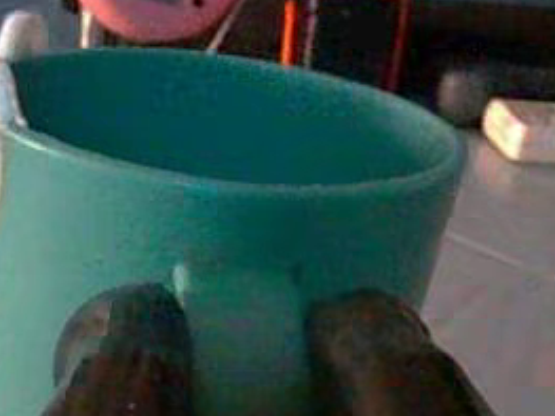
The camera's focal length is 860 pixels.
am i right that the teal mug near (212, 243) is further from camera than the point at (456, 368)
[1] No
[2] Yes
2
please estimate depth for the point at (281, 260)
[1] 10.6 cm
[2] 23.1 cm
1
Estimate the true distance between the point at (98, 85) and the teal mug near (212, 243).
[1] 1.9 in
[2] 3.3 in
2
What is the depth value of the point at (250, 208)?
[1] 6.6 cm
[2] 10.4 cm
2
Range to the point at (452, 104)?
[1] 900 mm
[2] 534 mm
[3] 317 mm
2
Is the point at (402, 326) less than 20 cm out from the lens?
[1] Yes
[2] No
1
